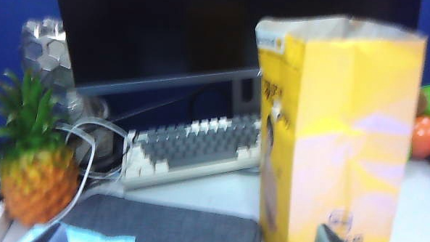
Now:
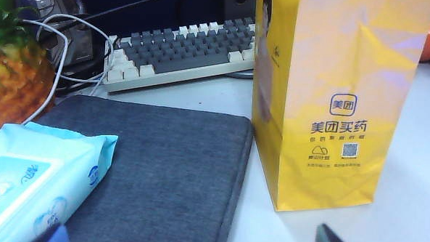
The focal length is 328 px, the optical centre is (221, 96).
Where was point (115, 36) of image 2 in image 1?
[133, 132]
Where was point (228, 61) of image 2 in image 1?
[235, 158]
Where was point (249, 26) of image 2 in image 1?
[255, 124]
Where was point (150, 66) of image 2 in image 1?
[164, 164]
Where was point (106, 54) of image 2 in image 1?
[124, 152]
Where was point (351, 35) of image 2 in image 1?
[340, 166]
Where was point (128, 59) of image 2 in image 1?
[145, 156]
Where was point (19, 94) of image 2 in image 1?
[47, 195]
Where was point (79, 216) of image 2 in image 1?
out of view
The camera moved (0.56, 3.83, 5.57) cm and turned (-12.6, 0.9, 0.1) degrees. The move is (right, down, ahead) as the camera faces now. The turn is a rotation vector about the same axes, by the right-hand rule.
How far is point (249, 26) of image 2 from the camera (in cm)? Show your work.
Same point in image 1: (255, 124)
Lens distortion: small
With the camera's turn undone = (255, 124) rotated by (12.6, -0.9, -0.1) degrees = (250, 51)
Disparity in y = 51 − 26 = 25 px
Pixels from centre = 51 − 96 = -45 px
Depth = (focal length × move down − pixels from centre × move ahead) ÷ disparity = (328 × 3.83 − (-45) × 5.57) ÷ 25 = (1256.24 − (-250.65)) ÷ 25 = 1506.89 ÷ 25 = 60.3 cm
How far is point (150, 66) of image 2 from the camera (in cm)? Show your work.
Same point in image 1: (164, 164)
Lens distortion: small
With the camera's turn undone = (164, 164) rotated by (12.6, -0.9, -0.1) degrees = (160, 91)
Disparity in y = 91 − 66 = 25 px
Pixels from centre = 91 − 96 = -5 px
Depth = (focal length × move down − pixels from centre × move ahead) ÷ disparity = (328 × 3.83 − (-5) × 5.57) ÷ 25 = (1256.24 − (-27.85)) ÷ 25 = 1284.09 ÷ 25 = 51.4 cm
